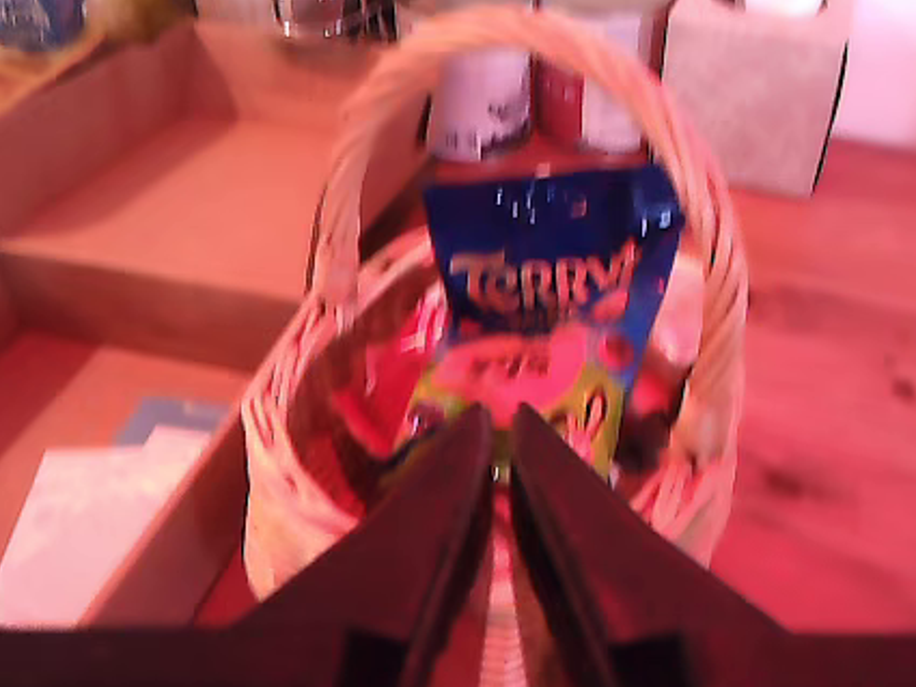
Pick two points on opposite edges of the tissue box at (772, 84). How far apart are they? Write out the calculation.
Actual size ≈ 11.3 cm
Edge pixels: (662, 71), (840, 92)
Size in the image = √((840 - 662)² + (92 - 71)²) = 179 px
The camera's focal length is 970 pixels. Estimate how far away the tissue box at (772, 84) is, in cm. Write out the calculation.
Depth = focal length · actual size / size in the image = 970 · 11.3 / 179 = 61.2 cm
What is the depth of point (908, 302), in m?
0.580
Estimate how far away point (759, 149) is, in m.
0.660
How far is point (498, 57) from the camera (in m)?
0.675
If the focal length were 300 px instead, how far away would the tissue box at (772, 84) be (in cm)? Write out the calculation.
Depth = focal length · actual size / size in the image = 300 · 11.3 / 179 = 18.9 cm
